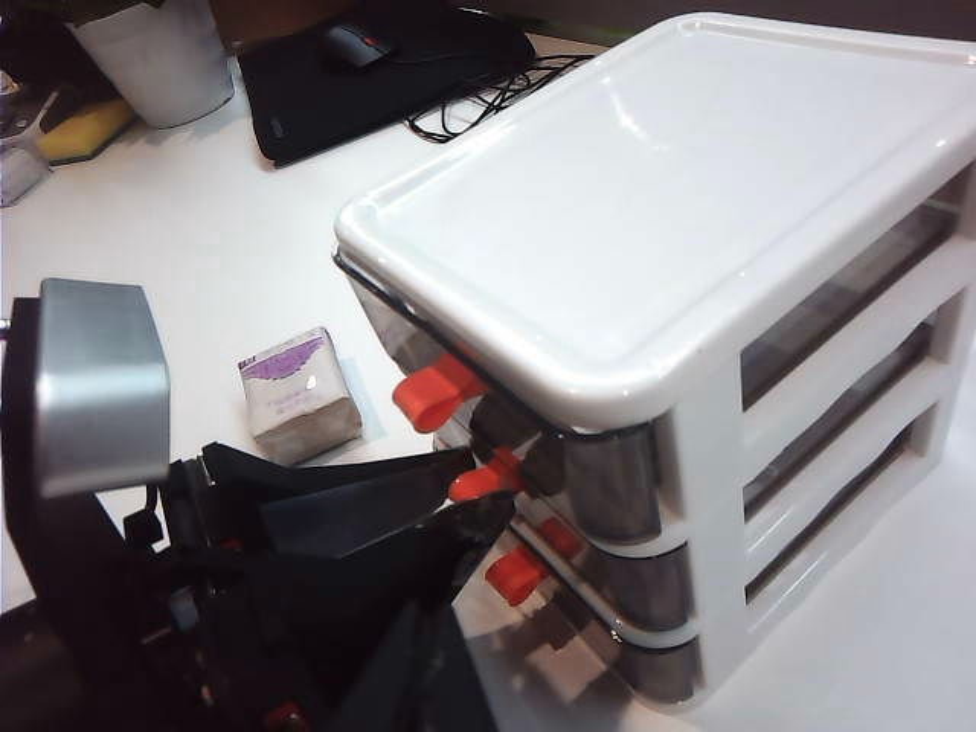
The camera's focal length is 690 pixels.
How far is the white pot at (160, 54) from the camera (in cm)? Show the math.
True span ≈ 12.7 cm
Opposite edges: (111, 79), (220, 44)
Span in the image = sqrt((220 - 111)^2 + (79 - 44)^2) = 114 px
Depth = focal length * true span / span in the image = 690 * 12.7 / 114 = 76.9 cm
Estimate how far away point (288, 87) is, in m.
0.748
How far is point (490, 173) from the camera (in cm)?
21.2
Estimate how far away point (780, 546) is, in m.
0.218
